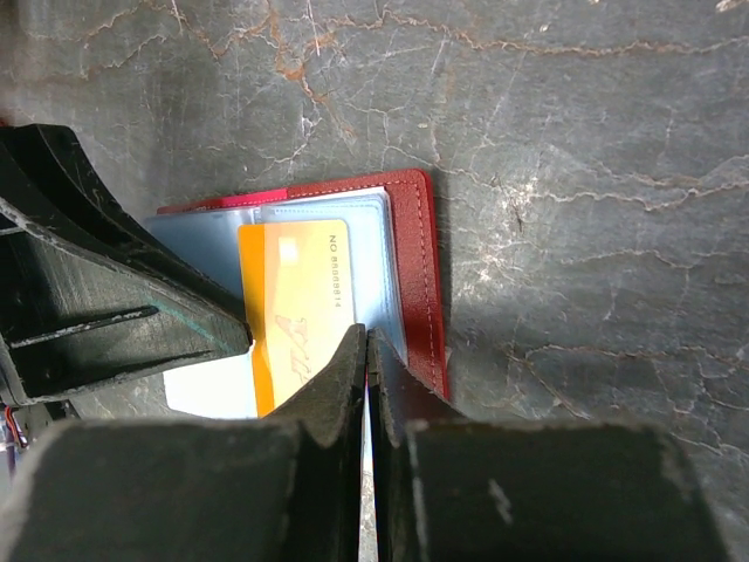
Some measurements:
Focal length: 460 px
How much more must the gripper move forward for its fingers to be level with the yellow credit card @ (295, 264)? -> About 1.1 inches
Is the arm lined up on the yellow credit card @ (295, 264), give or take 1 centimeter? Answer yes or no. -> No
